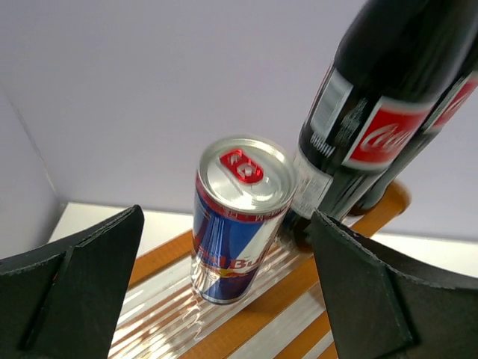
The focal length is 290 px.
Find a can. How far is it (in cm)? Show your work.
Position in the image: (246, 179)
Edge pixels: (193, 217), (280, 223)
Size in the image = √((280 − 193)² + (223 − 217)²) = 87 px
Real size ≈ 4.8 cm
Depth = focal length × real size ÷ size in the image = 290 × 4.8 ÷ 87 = 16.0 cm
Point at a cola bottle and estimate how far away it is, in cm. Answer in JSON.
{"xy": [402, 50], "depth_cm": 13.5}
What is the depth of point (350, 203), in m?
0.22
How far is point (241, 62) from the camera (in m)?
0.39
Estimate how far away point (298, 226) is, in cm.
24.6
